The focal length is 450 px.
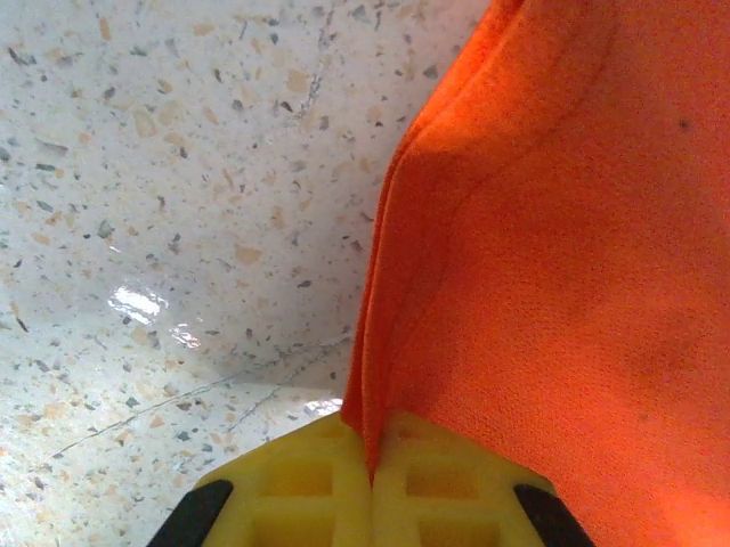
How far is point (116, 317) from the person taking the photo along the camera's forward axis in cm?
9.3

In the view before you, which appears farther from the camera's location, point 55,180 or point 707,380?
point 707,380

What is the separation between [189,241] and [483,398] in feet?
0.239

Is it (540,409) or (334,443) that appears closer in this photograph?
(334,443)

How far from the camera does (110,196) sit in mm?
85

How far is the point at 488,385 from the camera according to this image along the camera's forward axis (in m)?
0.101

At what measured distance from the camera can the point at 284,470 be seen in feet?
0.230

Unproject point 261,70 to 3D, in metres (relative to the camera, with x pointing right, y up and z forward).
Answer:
(-0.019, 0.037, 0.081)

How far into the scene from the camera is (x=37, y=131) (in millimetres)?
81

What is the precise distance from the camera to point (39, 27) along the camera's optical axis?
0.249ft

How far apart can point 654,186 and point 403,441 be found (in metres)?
0.073

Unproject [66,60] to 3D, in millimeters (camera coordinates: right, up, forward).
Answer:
(-53, 38, 78)

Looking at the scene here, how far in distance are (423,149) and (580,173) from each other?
3.3 cm

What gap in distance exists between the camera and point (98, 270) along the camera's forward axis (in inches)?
3.53

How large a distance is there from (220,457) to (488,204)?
85 mm

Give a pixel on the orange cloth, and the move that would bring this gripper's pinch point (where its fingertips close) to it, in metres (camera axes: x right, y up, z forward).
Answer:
(536, 251), offset (0.035, 0.039, 0.000)

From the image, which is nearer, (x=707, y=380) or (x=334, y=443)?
(x=334, y=443)

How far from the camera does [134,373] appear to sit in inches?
3.82
